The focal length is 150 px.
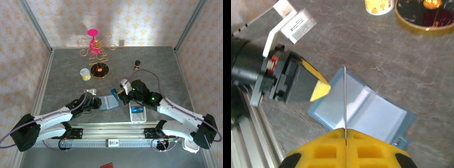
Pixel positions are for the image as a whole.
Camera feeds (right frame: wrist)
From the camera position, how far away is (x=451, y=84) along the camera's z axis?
25.5cm

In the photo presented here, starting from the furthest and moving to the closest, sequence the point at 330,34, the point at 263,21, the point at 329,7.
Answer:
the point at 263,21
the point at 329,7
the point at 330,34

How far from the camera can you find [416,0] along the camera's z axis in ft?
1.087

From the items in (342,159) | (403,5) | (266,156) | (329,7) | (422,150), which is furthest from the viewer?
(329,7)

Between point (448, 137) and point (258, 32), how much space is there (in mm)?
552

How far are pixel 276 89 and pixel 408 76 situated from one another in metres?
0.228

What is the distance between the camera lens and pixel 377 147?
2.78 inches

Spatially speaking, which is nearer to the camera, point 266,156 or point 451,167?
point 451,167

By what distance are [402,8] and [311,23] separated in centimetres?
24.7

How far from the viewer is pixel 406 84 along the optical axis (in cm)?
27.7

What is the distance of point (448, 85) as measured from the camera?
256 mm

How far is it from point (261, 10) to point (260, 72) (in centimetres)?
54.3

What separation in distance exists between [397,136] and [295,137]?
0.185 metres

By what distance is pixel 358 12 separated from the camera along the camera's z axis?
39.6 cm

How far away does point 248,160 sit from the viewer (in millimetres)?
303

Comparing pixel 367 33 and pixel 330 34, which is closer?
pixel 367 33

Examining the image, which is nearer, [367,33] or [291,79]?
[291,79]

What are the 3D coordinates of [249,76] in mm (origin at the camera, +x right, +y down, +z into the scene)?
(-117, -9, 195)

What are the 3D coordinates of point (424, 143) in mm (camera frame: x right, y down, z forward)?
(125, 90, 231)

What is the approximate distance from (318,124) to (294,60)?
0.445 ft

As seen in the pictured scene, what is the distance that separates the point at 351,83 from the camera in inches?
11.71

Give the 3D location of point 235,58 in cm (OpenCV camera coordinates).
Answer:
(-13.0, -3.1, 18.9)

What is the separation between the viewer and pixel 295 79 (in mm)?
209
